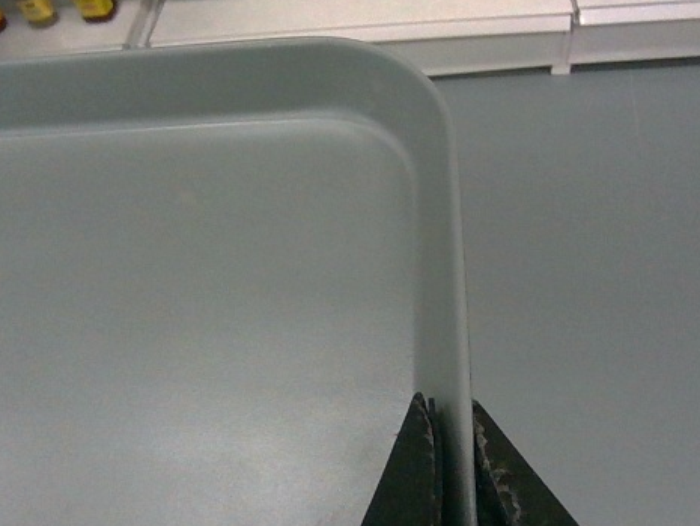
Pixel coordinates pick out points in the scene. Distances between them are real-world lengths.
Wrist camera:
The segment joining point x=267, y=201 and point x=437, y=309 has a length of 2.0 in.
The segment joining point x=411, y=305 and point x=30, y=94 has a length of 4.2 in.
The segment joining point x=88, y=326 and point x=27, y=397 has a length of 0.7 in.
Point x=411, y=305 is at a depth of 4.6 in.
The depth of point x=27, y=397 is 4.6 in.
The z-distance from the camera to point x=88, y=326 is 4.9 in.
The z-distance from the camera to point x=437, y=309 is 4.1 in.
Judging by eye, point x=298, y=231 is 5.1 in from the camera.
